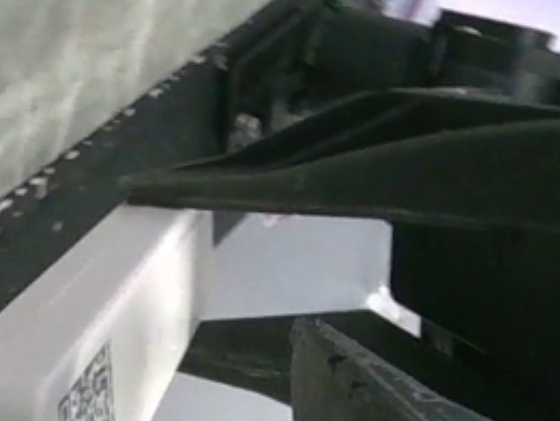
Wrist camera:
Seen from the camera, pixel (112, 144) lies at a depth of fifteen inches.
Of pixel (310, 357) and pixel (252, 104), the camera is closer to pixel (310, 357).
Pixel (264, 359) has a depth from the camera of nine inches.
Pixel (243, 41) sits eighteen inches from the camera.
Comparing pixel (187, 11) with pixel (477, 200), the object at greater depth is pixel (187, 11).
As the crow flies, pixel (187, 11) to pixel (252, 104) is three inches.
